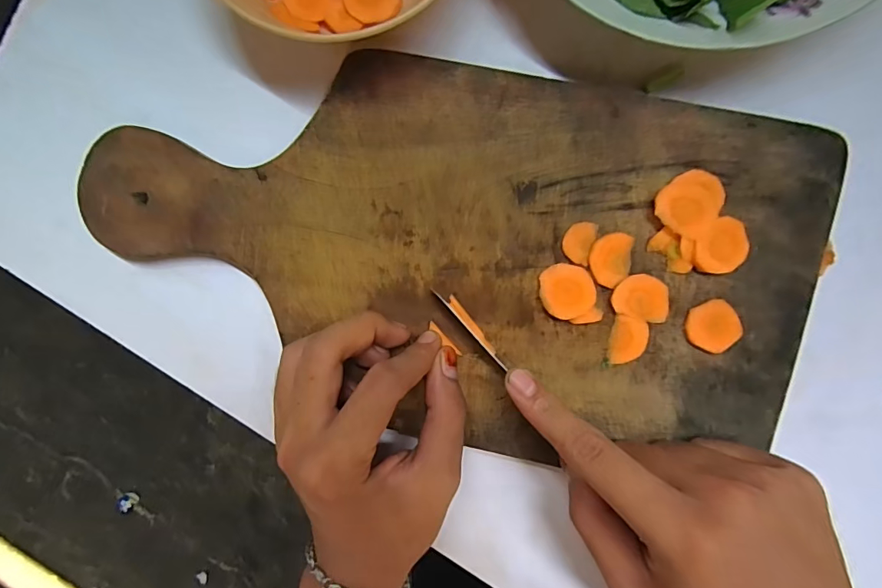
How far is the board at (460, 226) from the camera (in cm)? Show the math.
Opposite edges: (78, 187), (808, 317)
Real span ≈ 40.0 cm
Span in pixels = √((808 − 78)² + (317 − 187)²) = 741 px
Focal length ≈ 440 px
Distance = focal length × real span ÷ span in pixels = 440 × 40.0 ÷ 741 = 23.8 cm
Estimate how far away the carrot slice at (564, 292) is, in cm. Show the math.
Opposite edges: (538, 292), (596, 292)
Real span ≈ 3.0 cm
Span in pixels = 596 − 538 = 58 px
Distance = focal length × real span ÷ span in pixels = 440 × 3.0 ÷ 58 = 22.8 cm
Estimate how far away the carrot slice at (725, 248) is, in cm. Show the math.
Opposite edges: (721, 216), (721, 274)
Real span ≈ 2.9 cm
Span in pixels = 274 − 216 = 58 px
Distance = focal length × real span ÷ span in pixels = 440 × 2.9 ÷ 58 = 22.0 cm
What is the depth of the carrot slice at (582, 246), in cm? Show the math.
Opposite edges: (588, 221), (574, 263)
Real span ≈ 2.3 cm
Span in pixels = √((588 − 574)² + (263 − 221)²) = 44 px
Distance = focal length × real span ÷ span in pixels = 440 × 2.3 ÷ 44 = 23.0 cm
